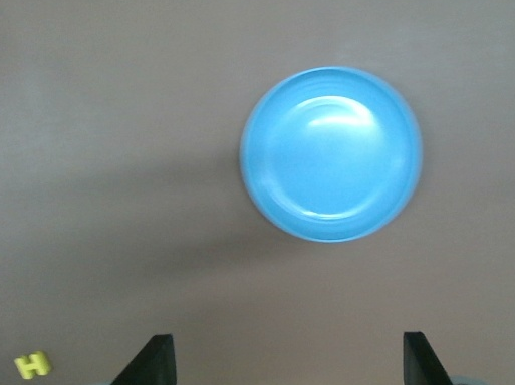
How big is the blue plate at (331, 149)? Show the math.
True size ≈ 20.1 cm
Edges: (241, 154), (421, 154)
Size in pixels = 421 - 241 = 180 px
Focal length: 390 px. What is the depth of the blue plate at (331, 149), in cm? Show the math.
Depth = focal length · true size / size in pixels = 390 · 20.1 / 180 = 43.6 cm
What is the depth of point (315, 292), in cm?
49.2
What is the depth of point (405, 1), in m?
0.43
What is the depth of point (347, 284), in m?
0.49
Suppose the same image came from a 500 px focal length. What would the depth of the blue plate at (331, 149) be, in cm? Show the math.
Depth = focal length · true size / size in pixels = 500 · 20.1 / 180 = 55.8 cm
